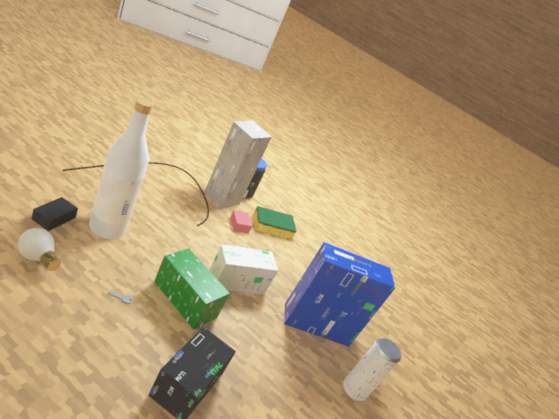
Straight-line distance, the spot at (422, 374) to the box at (191, 287) (inches)?
=> 22.1
Is distance camera to the spot at (417, 254) smaller than 80 inches? Write 1 for yes and 0 for no.
=> 1
Next: the spot at (292, 276) or the bulb at (38, 248), which is closer to the camera?
=> bulb at (38, 248)
Find the distance between the box at (191, 287) and the camera. Report lengths in inches.
=> 32.8
Which one is more in the foreground, the spot at (422, 374) or the spot at (376, 344)?
=> spot at (376, 344)
How far away from the viewer does the block at (241, 221) sit (inches)?
=> 45.2
Find the depth of the spot at (203, 314). Report lengths in inches.
=> 33.0
